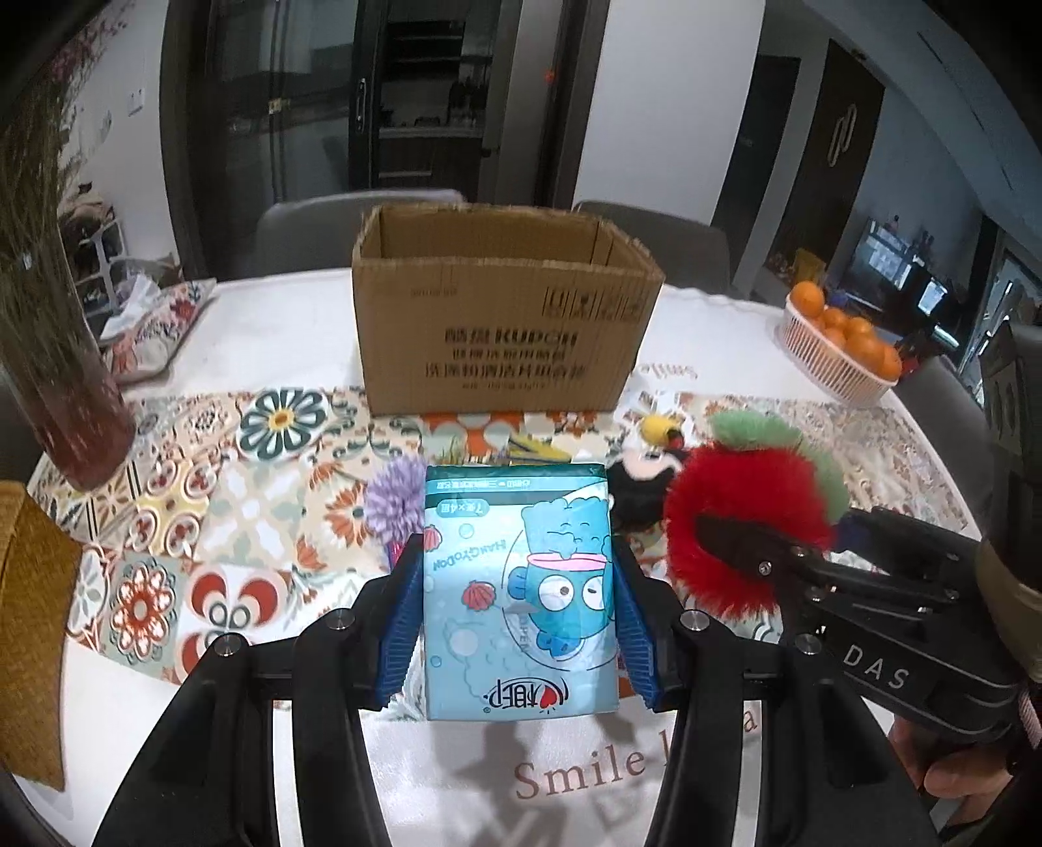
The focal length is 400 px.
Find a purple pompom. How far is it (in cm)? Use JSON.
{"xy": [396, 489], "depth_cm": 23.3}
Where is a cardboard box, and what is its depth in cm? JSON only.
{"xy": [482, 307], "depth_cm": 27.2}
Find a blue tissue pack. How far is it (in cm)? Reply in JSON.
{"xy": [519, 610], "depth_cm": 9.3}
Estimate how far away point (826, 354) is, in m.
0.471
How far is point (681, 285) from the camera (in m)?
0.691
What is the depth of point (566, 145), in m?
1.065
